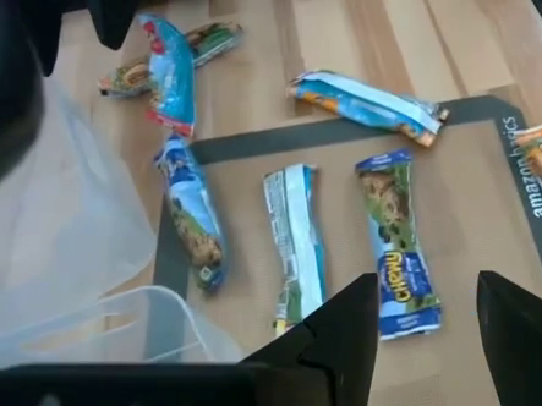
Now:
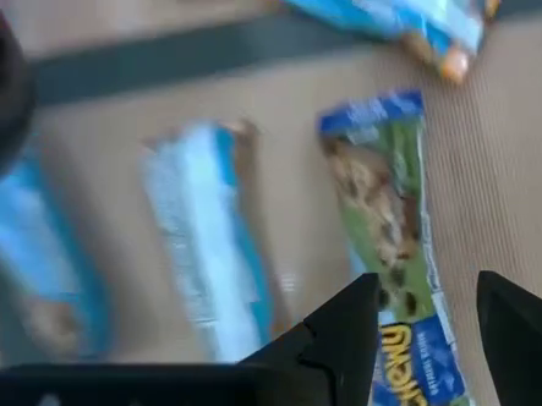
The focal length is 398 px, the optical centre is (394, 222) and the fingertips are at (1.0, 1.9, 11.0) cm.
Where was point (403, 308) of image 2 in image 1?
[398, 244]
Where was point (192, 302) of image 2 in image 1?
[282, 248]
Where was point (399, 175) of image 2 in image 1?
[397, 184]
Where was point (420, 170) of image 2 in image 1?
[408, 184]
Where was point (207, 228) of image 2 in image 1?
[295, 208]
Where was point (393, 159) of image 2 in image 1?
[394, 177]
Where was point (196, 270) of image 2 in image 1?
[285, 231]
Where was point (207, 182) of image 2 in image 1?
[296, 187]
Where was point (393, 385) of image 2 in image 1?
[391, 283]
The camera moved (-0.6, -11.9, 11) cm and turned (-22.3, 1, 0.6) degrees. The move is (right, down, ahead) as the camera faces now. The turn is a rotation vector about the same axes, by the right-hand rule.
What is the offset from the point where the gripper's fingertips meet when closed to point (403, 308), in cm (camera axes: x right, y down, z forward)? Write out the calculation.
In image 1: (398, 244)
Lens distortion: small
Corrected for the turn = (398, 244) rotated by (22.3, -1, -0.6) degrees = (390, 84)
Shift in y = 84 − 308 = -224 px
Pixels from centre = 84 − 222 = -138 px
Depth = (focal length × move down − pixels from centre × move ahead) ÷ shift = (398 × (-11.9) − (-138) × 11) ÷ (-224) = (-4736.2 − (-1518)) ÷ (-224) = -3218.2 ÷ (-224) = 14.4 cm
Right of the camera = (x − centre x) × depth ÷ focal length = (403 − 394) × 14.4 ÷ 398 = 0.3 cm
Down from the camera = (y − centre y) × depth ÷ focal length = (308 − 222) × 14.4 ÷ 398 = 3.1 cm
From the fingertips = (right, down, depth) − fingertips = (0.3, 3.1, 14.4) − (1.0, 1.9, 11.0) = (-0.7, 1.2, 3.4) cm
If I closed now, would that point be between the fingertips? no
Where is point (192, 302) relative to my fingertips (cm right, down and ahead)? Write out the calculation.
In image 1: (282, 248)
Lens distortion: small
Corrected for the turn = (282, 248) rotated by (22.3, -1, -0.6) degrees = (268, 89)
Shift in y = 89 − 302 = -213 px
Pixels from centre = 89 − 222 = -133 px
Depth = (focal length × move down − pixels from centre × move ahead) ÷ shift = (398 × (-11.9) − (-133) × 11) ÷ (-213) = (-4736.2 − (-1463)) ÷ (-213) = -3273.2 ÷ (-213) = 15.4 cm
Right of the camera = (x − centre x) × depth ÷ focal length = (192 − 394) × 15.4 ÷ 398 = -7.8 cm
Down from the camera = (y − centre y) × depth ÷ focal length = (302 − 222) × 15.4 ÷ 398 = 3.1 cm
From the fingertips = (right, down, depth) − fingertips = (-7.8, 3.1, 15.4) − (1.0, 1.9, 11.0) = (-8.8, 1.2, 4.4) cm
If I closed now, would that point be between the fingertips? no
